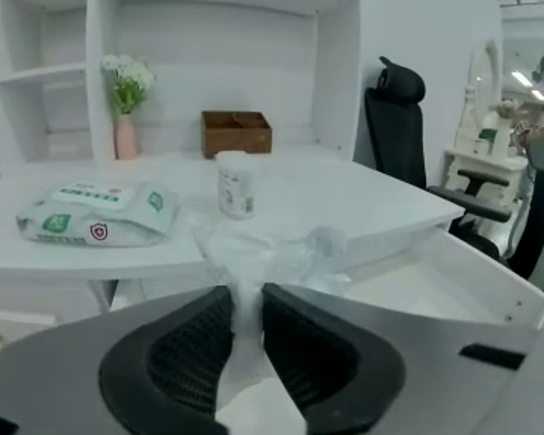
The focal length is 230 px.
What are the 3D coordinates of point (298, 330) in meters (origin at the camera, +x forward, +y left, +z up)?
(0.085, -0.010, -0.043)

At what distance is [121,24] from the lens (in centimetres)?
43.8

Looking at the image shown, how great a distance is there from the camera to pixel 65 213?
186mm

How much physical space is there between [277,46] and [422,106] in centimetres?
87.0

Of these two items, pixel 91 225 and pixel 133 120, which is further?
pixel 133 120

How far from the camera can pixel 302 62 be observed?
701 millimetres

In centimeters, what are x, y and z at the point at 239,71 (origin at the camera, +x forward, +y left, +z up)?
(64.1, 10.0, 47.4)

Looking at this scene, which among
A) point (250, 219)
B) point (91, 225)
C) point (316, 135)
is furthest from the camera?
point (316, 135)

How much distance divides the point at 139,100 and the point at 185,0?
0.365 m

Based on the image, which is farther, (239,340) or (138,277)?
(138,277)

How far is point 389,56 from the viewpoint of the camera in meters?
0.812

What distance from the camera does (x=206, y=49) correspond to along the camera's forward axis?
570 millimetres

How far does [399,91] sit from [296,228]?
869 mm

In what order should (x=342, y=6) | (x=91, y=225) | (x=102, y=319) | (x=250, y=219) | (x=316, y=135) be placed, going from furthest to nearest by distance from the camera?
1. (x=316, y=135)
2. (x=342, y=6)
3. (x=250, y=219)
4. (x=91, y=225)
5. (x=102, y=319)

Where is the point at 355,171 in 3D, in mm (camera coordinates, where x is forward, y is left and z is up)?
(567, -218, 115)

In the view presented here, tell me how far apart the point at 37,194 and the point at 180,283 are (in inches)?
13.66

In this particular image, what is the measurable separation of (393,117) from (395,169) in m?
0.216

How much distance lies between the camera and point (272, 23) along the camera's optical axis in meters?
0.599

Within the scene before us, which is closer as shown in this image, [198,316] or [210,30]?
[198,316]

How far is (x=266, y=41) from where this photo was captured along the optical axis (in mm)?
623

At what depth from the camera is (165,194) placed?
280mm

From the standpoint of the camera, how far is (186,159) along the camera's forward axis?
57.3 cm

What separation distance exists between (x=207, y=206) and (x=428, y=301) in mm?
398
